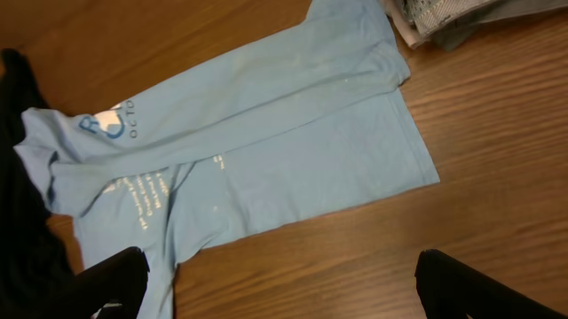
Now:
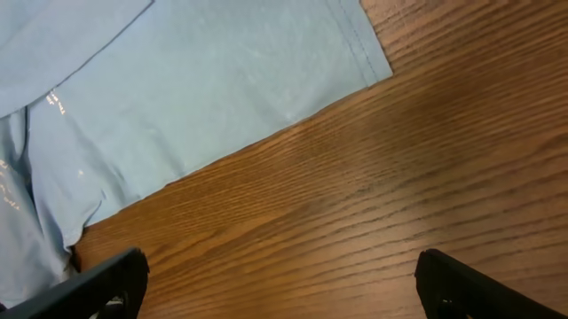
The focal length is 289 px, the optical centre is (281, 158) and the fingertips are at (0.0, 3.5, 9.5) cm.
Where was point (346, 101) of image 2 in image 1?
[412, 191]
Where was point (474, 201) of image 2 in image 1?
[483, 260]
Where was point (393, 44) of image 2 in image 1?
[440, 167]
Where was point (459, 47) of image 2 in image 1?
[473, 174]
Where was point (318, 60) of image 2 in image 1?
[400, 167]
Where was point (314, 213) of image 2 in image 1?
[383, 256]
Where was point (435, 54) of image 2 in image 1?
[462, 175]
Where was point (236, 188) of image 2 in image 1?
[332, 234]
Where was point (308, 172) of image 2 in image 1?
[384, 229]
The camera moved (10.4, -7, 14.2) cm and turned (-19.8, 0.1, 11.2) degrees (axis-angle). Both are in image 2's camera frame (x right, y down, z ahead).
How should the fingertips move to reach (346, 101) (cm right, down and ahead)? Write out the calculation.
In image 1: (412, 191)
Lens distortion: small
With the camera's turn undone = (412, 191) rotated by (19.8, -0.1, -11.2) degrees = (410, 63)
Shift in x = 410 - 346 = 64 px
Pixels from centre = 410 - 281 = 129 px
Depth = (focal length * move right - pixels from centre * move ahead) / shift = (289 * 10.4 - 129 * 14.2) / 64 = (3005.6 - 1831.8) / 64 = 1173.8 / 64 = 18.3 cm
Right of the camera = (x - centre x) * depth / focal length = (346 - 281) * 18.3 / 289 = 4.1 cm
Down from the camera = (y - centre y) * depth / focal length = (101 - 158) * 18.3 / 289 = -3.6 cm
From the fingertips = (right, down, depth) - fingertips = (4.1, -3.6, 18.3) - (0.0, 3.5, 9.5) = (4.1, -7.1, 8.8) cm
Between the fingers? no
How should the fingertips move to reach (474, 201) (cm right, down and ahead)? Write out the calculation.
In image 1: (483, 260)
Lens distortion: small
With the camera's turn undone = (483, 260) rotated by (19.8, -0.1, -11.2) degrees = (481, 118)
Shift in y = 118 - 201 = -83 px
Pixels from centre = 118 - 158 = -40 px
Depth = (focal length * move down - pixels from centre * move ahead) / shift = (289 * (-7) - (-40) * 14.2) / (-83) = (-2023 - (-568)) / (-83) = -1455 / (-83) = 17.5 cm
Right of the camera = (x - centre x) * depth / focal length = (474 - 281) * 17.5 / 289 = 11.7 cm
Down from the camera = (y - centre y) * depth / focal length = (201 - 158) * 17.5 / 289 = 2.6 cm
From the fingertips = (right, down, depth) - fingertips = (11.7, 2.6, 17.5) - (0.0, 3.5, 9.5) = (11.7, -0.9, 8.0) cm
Between the fingers? no
